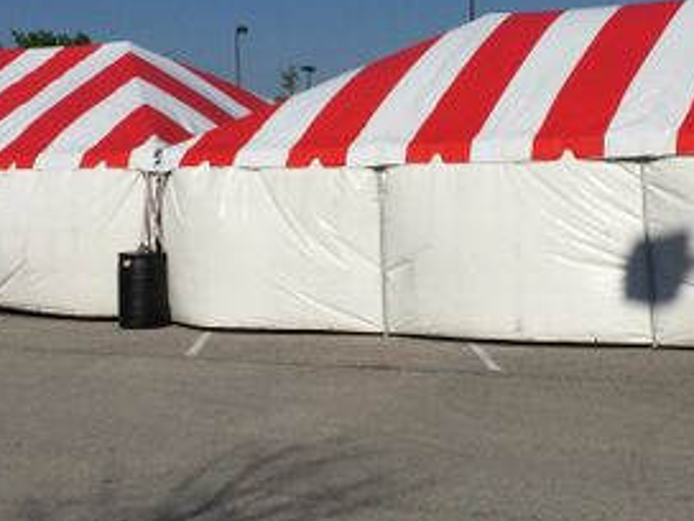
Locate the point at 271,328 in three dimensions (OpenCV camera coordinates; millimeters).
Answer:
(-804, 718, 11895)

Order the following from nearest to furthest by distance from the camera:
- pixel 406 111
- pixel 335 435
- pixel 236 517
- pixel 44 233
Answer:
pixel 236 517 → pixel 335 435 → pixel 406 111 → pixel 44 233

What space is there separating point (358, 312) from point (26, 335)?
384 centimetres

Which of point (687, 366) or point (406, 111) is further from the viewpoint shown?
point (406, 111)

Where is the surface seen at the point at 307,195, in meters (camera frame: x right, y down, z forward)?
(-0.41, -0.69, 11.45)

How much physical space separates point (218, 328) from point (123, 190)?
2223 mm

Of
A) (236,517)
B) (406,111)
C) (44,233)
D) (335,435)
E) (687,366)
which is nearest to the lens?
(236,517)

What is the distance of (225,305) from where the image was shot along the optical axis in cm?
1209

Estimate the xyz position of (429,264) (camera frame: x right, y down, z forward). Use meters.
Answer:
(0.84, 0.03, 10.96)

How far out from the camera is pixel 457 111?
439 inches

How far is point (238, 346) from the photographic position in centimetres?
1127

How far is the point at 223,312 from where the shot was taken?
12125 millimetres

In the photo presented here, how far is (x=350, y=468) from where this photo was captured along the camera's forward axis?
6.48 meters

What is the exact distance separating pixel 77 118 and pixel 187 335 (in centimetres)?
401

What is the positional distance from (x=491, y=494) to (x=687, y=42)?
267 inches

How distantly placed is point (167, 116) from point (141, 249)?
212 cm

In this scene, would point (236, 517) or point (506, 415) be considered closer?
point (236, 517)

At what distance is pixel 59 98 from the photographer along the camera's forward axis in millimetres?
15172

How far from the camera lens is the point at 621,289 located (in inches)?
401

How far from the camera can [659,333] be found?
33.2 ft

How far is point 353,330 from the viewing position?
11.5m

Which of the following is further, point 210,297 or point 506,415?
point 210,297

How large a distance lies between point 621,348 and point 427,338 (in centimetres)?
203
